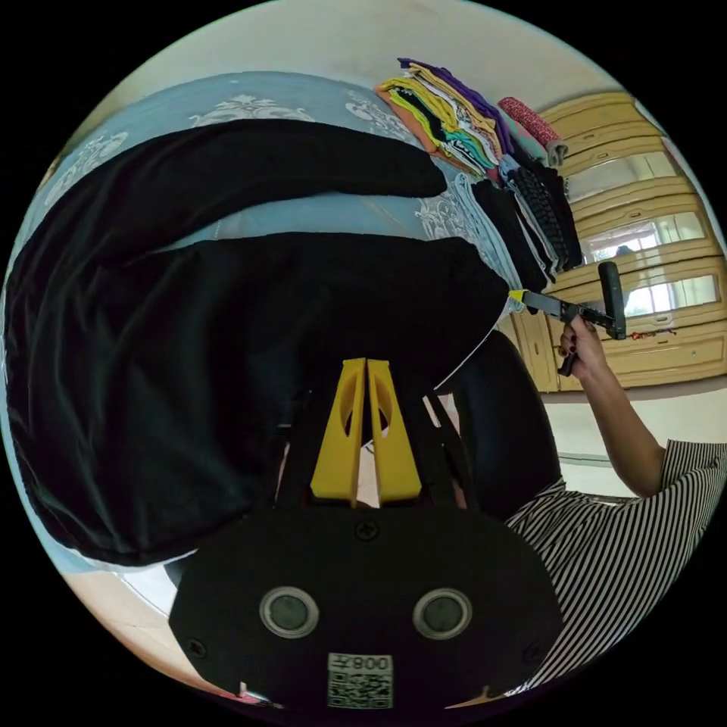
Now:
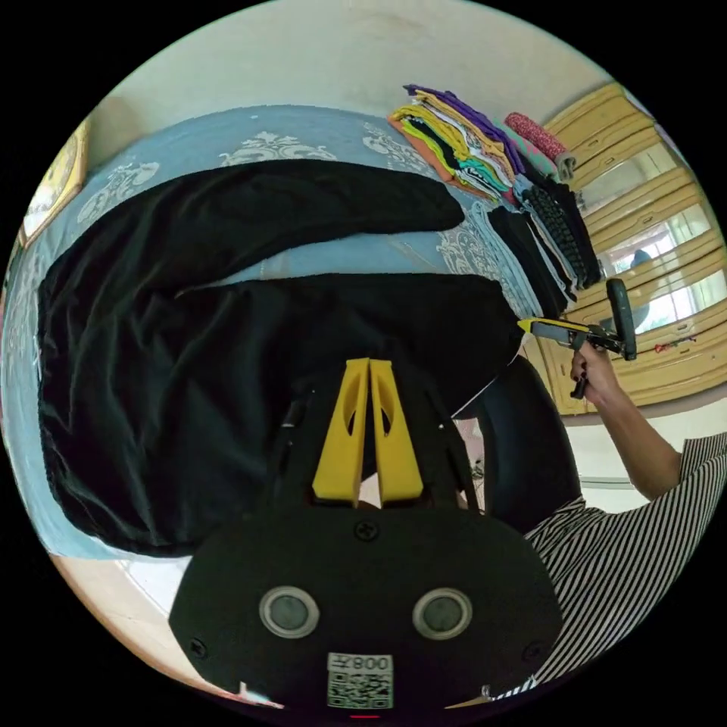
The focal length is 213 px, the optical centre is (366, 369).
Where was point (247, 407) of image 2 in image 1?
[195, 389]
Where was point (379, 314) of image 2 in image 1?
[349, 278]
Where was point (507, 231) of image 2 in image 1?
[491, 205]
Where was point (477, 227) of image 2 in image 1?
[459, 198]
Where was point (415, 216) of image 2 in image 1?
[394, 180]
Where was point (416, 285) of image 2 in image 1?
[392, 249]
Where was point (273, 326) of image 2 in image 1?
[225, 292]
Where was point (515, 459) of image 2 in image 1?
[494, 438]
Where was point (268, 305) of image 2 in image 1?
[220, 268]
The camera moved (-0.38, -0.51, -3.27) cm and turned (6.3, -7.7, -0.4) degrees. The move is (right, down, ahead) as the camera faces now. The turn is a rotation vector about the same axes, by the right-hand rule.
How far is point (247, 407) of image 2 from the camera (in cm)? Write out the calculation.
Match in image 1: (195, 389)
Lens distortion: too large to triangulate
Estimated depth ≈ 18.9 cm
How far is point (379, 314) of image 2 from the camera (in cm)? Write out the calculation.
Match in image 1: (349, 278)
Lens distortion: small
Without the rotation = (349, 278) rotated by (-6.3, 7.7, 0.4) degrees = (378, 305)
Parallax in y = 305 − 314 = -9 px, too small to triangulate
Estimated depth ≈ 27.0 cm
